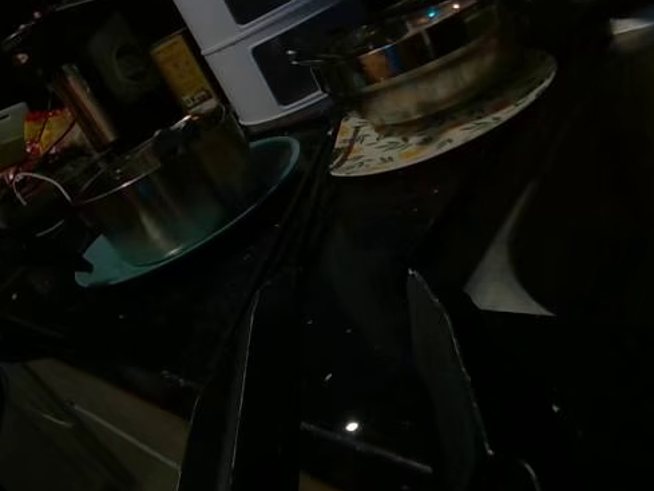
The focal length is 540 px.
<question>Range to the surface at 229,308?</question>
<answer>30.7 centimetres.</answer>
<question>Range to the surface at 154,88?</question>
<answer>84.6 centimetres.</answer>
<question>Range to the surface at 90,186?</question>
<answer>45.6 centimetres.</answer>
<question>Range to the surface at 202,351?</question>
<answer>28.1 centimetres.</answer>
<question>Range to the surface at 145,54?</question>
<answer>83.0 centimetres.</answer>
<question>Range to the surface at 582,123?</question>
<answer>39.2 centimetres.</answer>
